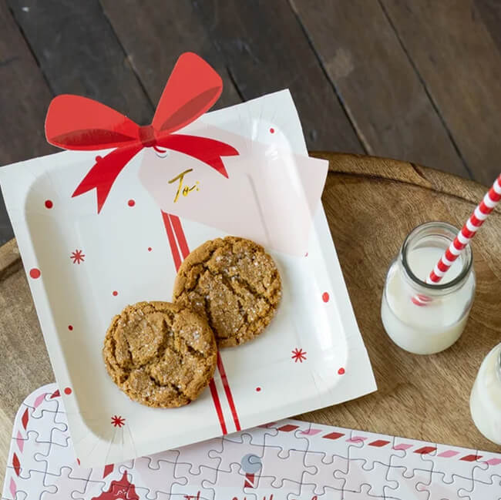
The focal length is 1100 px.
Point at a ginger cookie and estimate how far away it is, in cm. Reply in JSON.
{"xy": [160, 354], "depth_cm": 80.6}
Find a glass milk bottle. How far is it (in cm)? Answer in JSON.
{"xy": [438, 297], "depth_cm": 74.5}
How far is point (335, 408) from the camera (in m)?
0.81
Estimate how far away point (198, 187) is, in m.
0.84
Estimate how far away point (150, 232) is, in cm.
83.2
